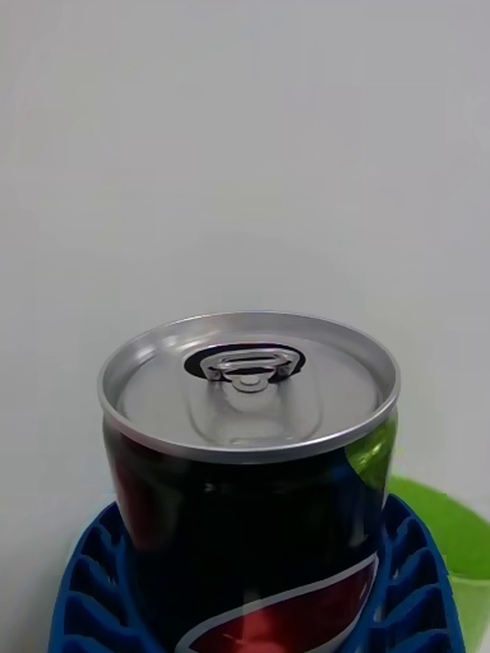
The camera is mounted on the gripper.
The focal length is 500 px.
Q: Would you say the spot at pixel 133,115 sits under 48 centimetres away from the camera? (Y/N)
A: Y
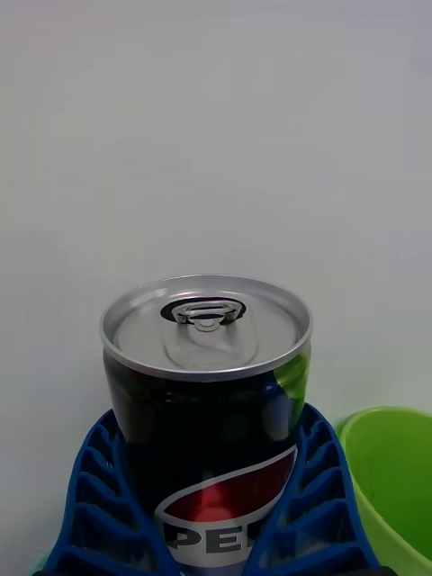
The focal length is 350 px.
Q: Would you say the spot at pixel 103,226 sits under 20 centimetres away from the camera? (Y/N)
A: Y
